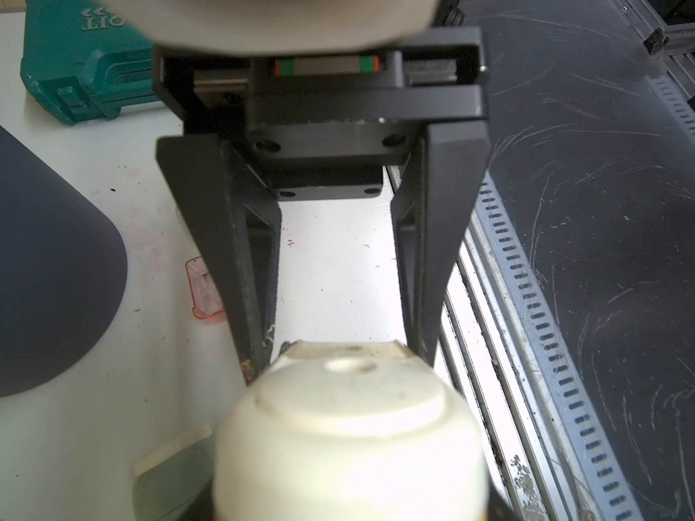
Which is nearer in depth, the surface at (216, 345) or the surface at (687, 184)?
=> surface at (216, 345)
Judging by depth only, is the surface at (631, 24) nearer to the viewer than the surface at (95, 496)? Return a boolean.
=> False
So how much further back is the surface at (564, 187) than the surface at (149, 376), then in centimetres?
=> 10.4
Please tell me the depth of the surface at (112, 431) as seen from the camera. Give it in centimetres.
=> 26.0
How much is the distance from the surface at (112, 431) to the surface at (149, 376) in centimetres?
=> 4.8
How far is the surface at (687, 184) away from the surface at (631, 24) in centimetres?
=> 31.8
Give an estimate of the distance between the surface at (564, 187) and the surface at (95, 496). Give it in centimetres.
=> 58.4
